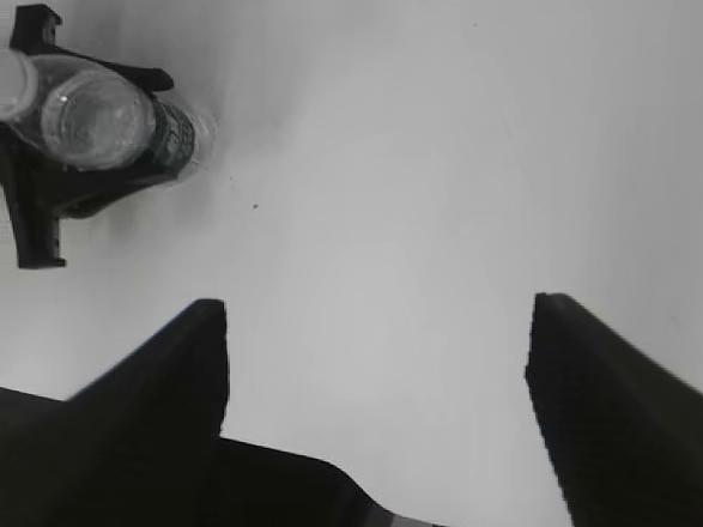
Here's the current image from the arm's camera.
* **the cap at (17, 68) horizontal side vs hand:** left
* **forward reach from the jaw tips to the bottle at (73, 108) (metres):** 0.191
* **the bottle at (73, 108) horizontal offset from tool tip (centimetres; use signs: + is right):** -14.6
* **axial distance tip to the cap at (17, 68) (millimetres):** 165
